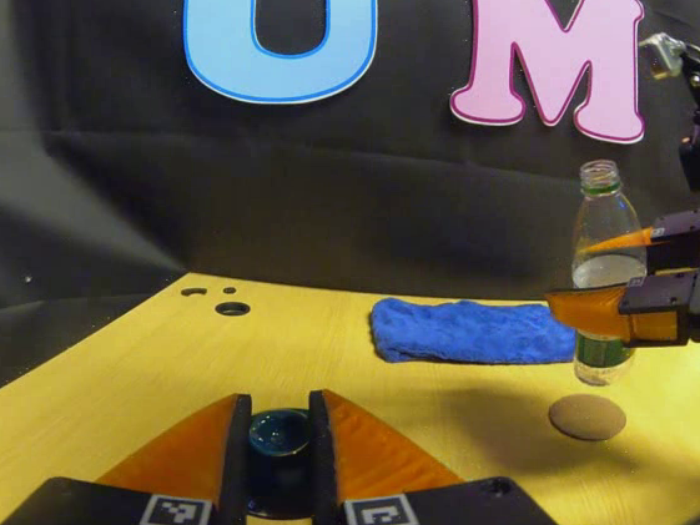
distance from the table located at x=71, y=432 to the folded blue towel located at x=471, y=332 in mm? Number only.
491

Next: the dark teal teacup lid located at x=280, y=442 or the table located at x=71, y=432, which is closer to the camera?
dark teal teacup lid

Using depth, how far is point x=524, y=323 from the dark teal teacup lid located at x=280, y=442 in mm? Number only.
509

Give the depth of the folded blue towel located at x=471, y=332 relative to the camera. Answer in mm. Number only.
532

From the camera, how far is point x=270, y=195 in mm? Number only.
600

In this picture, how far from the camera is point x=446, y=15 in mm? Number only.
447

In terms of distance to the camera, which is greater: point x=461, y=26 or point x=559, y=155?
point x=559, y=155

